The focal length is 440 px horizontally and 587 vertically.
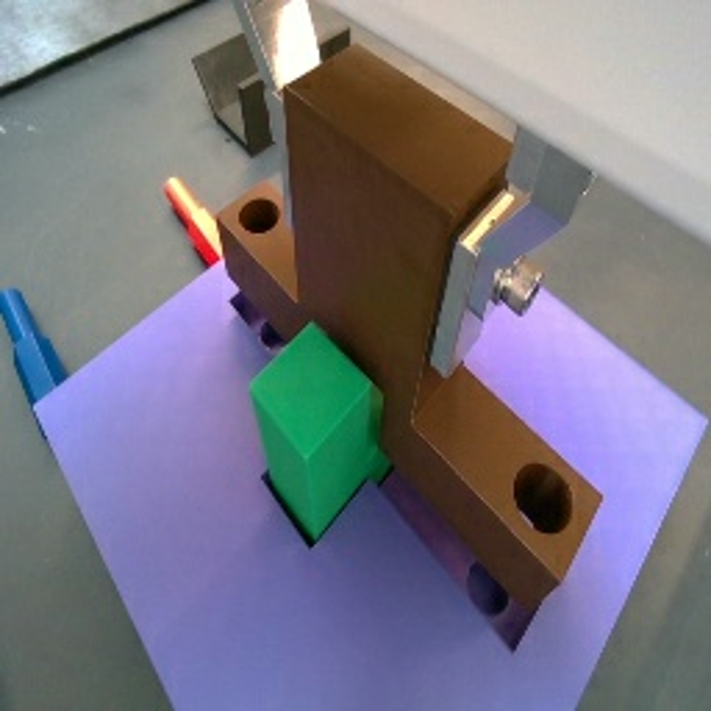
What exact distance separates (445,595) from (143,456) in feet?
0.454

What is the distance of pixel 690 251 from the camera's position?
332mm

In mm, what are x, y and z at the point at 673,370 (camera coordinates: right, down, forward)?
(214, 6, 282)

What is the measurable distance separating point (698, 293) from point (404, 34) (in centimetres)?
34.0

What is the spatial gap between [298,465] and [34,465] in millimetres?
201

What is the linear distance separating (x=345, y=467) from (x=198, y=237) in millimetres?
209

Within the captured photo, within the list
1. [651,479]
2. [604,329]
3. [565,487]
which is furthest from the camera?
[604,329]

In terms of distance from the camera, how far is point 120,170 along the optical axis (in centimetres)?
37.7

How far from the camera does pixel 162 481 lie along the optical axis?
19.0 centimetres

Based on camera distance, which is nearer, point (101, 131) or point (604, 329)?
point (604, 329)

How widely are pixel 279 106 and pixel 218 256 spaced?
0.178 metres

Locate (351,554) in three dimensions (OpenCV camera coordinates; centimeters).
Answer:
(0.2, 6.0, 17.7)

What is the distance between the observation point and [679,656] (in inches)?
8.19

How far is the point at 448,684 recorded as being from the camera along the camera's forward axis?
0.511 feet

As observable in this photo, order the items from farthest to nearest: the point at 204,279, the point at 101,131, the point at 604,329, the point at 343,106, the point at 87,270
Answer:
the point at 101,131, the point at 87,270, the point at 604,329, the point at 204,279, the point at 343,106

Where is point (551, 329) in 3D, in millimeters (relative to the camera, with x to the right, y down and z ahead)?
(108, -12, 230)

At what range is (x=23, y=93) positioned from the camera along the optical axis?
434 mm

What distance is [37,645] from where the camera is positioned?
21.0 centimetres

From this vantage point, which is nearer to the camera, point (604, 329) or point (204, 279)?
point (204, 279)

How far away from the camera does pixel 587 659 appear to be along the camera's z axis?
0.525 feet

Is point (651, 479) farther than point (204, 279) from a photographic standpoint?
No

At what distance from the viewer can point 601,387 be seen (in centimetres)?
21.4

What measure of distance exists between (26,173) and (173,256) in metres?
0.168
